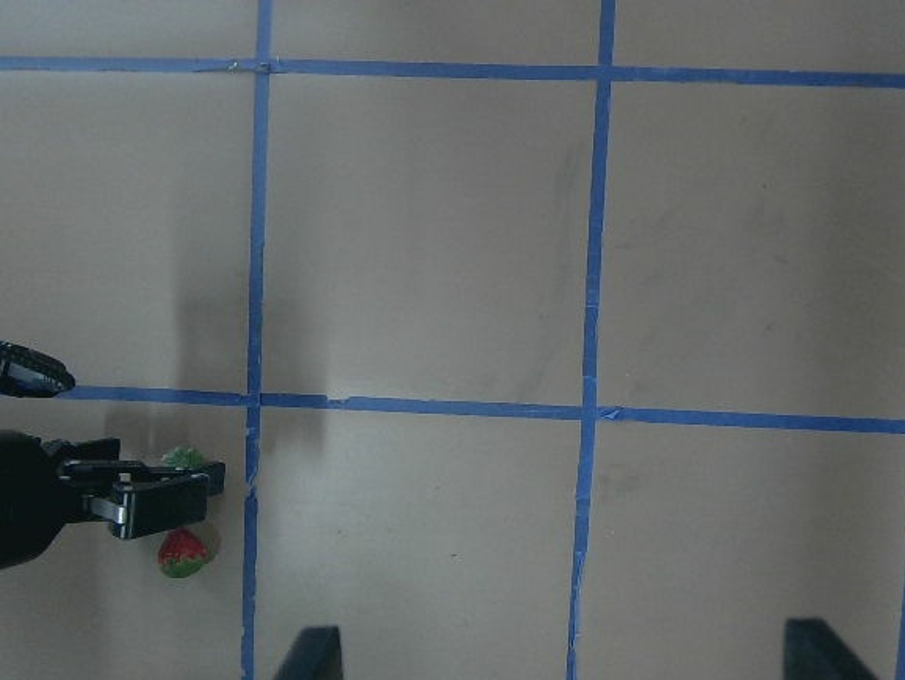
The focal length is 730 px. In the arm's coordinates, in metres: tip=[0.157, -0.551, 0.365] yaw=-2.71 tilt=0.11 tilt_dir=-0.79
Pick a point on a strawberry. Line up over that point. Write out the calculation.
Strawberry: pixel (182, 555)
Where the gripper would land: (545, 457)
Offset right in the picture: about -0.260 m
Offset up in the picture: about -0.064 m
Picture right, in the arm's axes = (cos(yaw), sin(yaw)) = (cos(-2.71), sin(-2.71)) = (-0.908, -0.418)
Picture up, in the arm's axes = (-sin(yaw), cos(yaw)) = (0.418, -0.908)
Move = offset right * picture right + offset up * picture up = -0.260 * (-0.908, -0.418) + (-0.064) * (0.418, -0.908) = (0.209, 0.167) m
New position = tip + move = (0.157, -0.551) + (0.209, 0.167) = (0.366, -0.384) m
Length of the move = sqrt(0.209^2 + 0.167^2) = 0.268 m
Lined up to begin with (within 0.02 m)? 0.268 >= 0.02, so no
